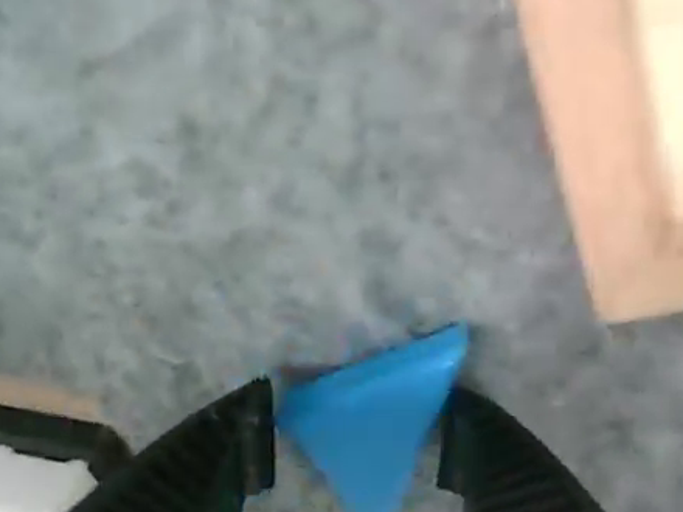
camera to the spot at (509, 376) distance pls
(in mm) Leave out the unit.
114
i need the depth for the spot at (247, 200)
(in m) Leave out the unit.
0.104
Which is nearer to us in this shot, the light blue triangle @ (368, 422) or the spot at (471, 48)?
spot at (471, 48)
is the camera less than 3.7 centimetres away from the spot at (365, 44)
Nope.
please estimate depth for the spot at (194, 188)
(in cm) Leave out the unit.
10.4
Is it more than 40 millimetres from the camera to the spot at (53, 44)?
Yep.
